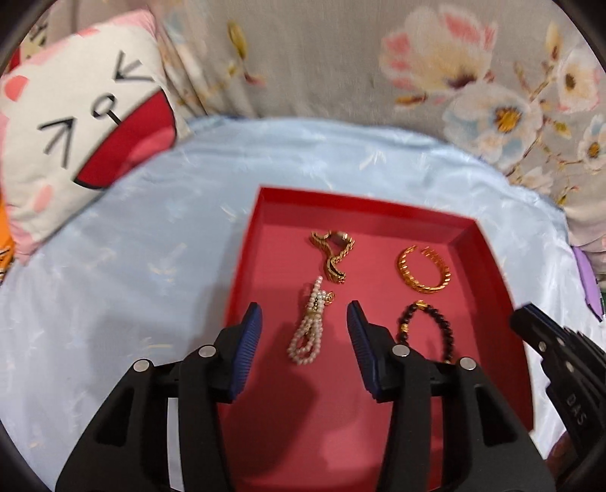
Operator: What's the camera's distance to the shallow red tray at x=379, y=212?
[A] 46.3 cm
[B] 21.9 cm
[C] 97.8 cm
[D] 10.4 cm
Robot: B
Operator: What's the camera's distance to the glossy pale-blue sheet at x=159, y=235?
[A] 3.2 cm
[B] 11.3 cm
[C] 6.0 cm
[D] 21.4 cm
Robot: D
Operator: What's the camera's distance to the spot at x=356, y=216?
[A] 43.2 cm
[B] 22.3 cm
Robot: B
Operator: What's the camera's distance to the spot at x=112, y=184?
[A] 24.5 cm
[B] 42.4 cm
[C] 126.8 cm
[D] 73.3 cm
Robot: A
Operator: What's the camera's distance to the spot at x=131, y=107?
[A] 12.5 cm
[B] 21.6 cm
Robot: B
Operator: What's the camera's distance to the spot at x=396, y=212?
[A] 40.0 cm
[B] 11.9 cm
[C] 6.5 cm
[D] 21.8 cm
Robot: D
